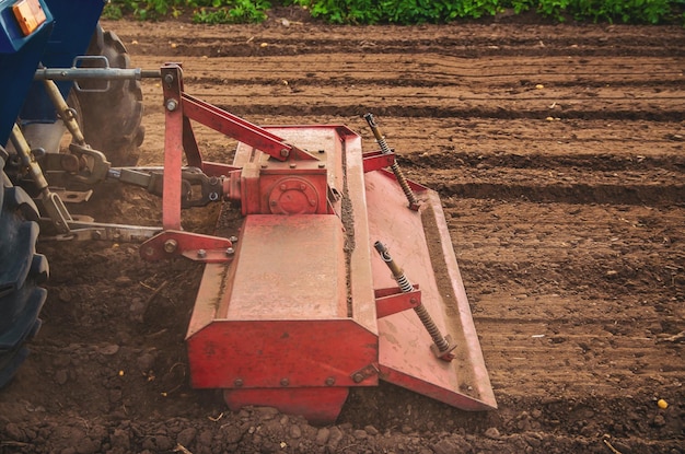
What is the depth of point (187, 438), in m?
2.81
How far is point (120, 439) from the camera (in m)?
2.78
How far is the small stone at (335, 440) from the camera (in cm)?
286.2
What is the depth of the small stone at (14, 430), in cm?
276.8
